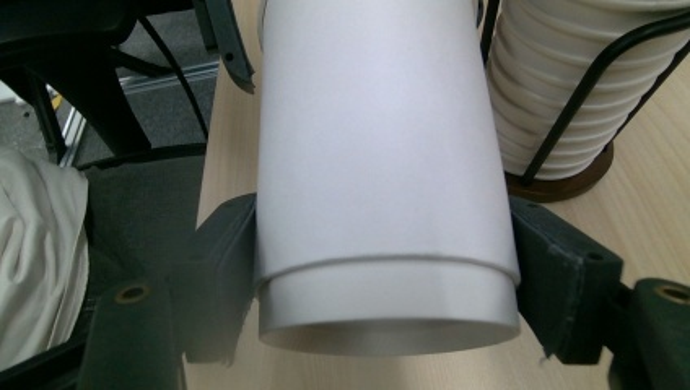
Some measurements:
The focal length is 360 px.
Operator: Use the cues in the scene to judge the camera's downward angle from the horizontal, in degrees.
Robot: 60 deg
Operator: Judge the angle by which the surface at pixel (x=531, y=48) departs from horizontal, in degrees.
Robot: 86 deg
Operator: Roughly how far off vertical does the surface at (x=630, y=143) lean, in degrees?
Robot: 90 deg
